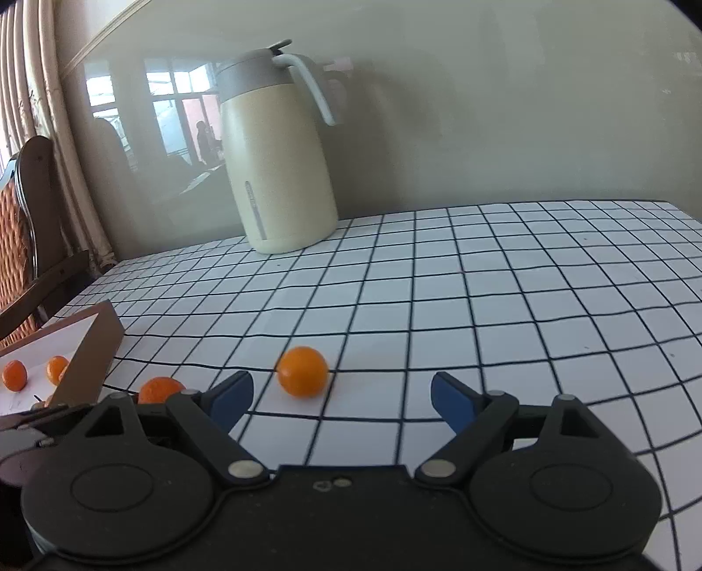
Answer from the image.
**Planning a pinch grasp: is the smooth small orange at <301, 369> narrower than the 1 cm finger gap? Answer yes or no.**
No.

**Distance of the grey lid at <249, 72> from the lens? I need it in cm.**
About 31.4 cm.

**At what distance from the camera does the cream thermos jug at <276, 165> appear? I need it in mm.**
About 367 mm.

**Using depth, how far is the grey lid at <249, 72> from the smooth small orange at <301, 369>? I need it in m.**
About 0.349 m.

